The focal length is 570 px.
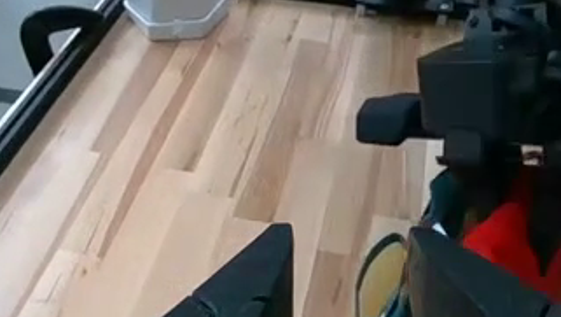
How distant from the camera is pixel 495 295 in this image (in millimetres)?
74

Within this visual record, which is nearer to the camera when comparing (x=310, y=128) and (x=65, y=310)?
(x=65, y=310)

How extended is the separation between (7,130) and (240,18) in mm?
321

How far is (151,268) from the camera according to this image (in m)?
0.49

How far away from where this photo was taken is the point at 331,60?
68.9 centimetres

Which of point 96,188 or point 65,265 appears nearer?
point 65,265

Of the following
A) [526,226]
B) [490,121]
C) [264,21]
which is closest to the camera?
[490,121]

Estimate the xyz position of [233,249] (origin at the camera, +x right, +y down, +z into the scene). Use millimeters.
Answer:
(-41, 80, 499)

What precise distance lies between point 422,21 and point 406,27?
27 millimetres

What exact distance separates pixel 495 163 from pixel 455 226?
58mm

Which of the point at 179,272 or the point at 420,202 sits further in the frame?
the point at 420,202

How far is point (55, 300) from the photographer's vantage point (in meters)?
0.47

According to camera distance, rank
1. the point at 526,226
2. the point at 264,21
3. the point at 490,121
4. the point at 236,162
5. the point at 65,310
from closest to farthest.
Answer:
1. the point at 490,121
2. the point at 526,226
3. the point at 65,310
4. the point at 236,162
5. the point at 264,21

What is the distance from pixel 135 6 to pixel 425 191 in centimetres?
42.1

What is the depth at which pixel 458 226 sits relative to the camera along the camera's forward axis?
12.60 inches

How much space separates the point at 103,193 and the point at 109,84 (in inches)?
6.55

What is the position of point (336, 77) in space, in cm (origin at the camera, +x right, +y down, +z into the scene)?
(6.6, -9.4, 66.4)

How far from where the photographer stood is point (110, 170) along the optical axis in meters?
0.57

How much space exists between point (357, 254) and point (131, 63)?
0.37 m

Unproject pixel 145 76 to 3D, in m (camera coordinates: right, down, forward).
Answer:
(-0.157, -0.096, 0.668)

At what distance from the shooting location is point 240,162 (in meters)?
0.57

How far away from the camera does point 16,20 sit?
89.21 inches

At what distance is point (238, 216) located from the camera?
1.719 ft
